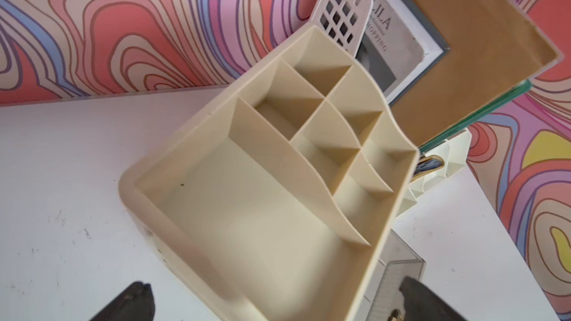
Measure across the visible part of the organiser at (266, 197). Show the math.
True size ≈ 15.8 cm
Edges: (211, 101), (365, 287)
Size in pixels = √((365 − 211)² + (287 − 101)²) = 241 px
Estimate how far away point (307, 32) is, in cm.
22.8
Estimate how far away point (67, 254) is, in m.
0.344
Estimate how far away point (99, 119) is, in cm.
43.0
